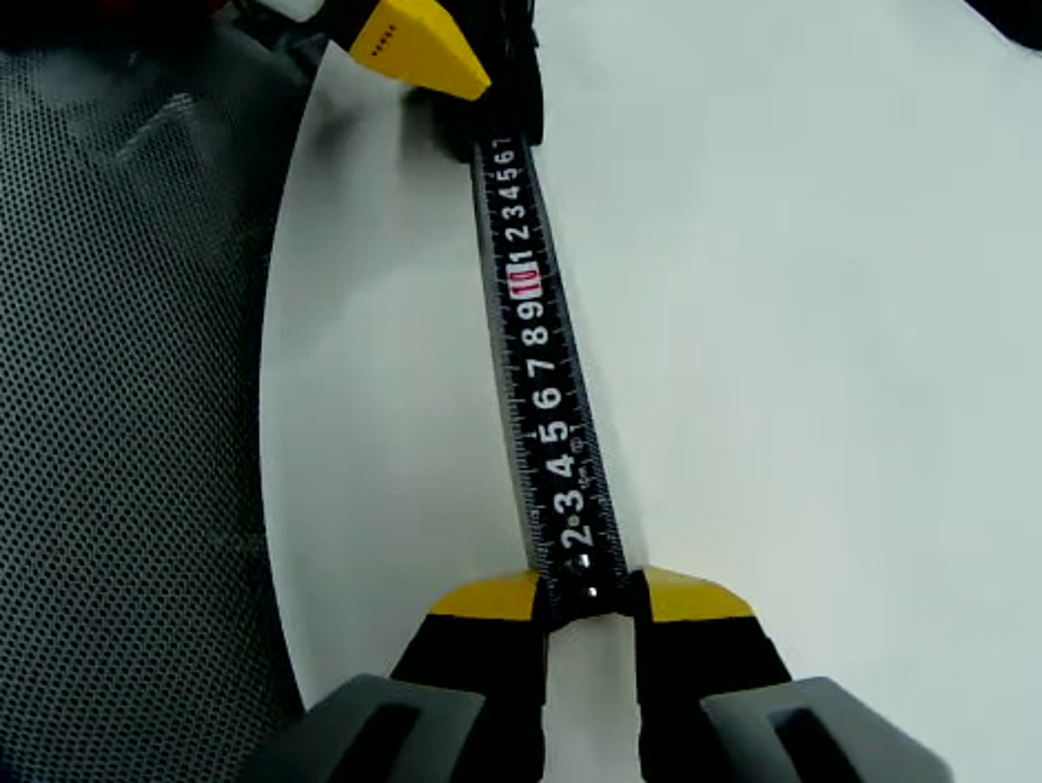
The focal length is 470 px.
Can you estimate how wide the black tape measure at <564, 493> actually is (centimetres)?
2.3

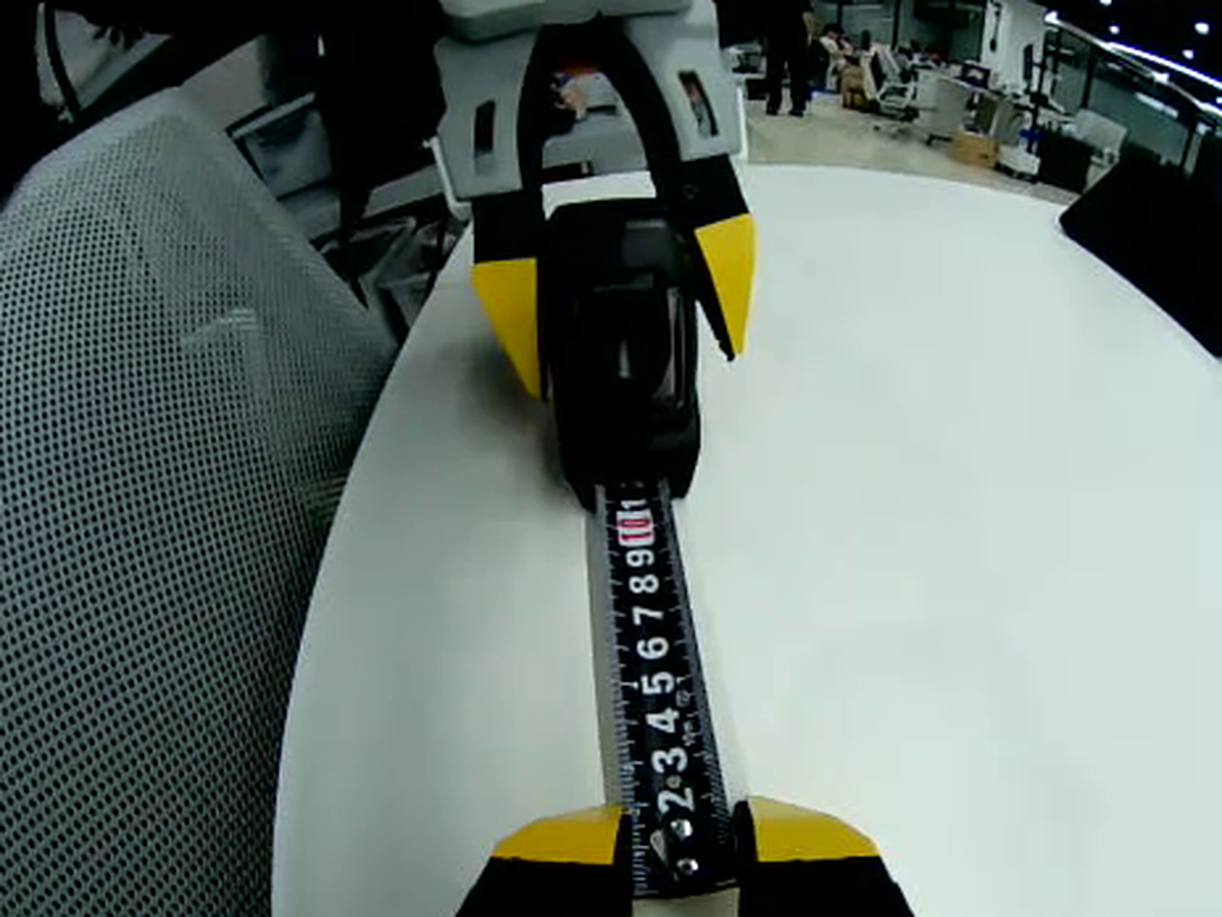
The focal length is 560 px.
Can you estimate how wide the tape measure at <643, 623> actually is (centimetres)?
2.5

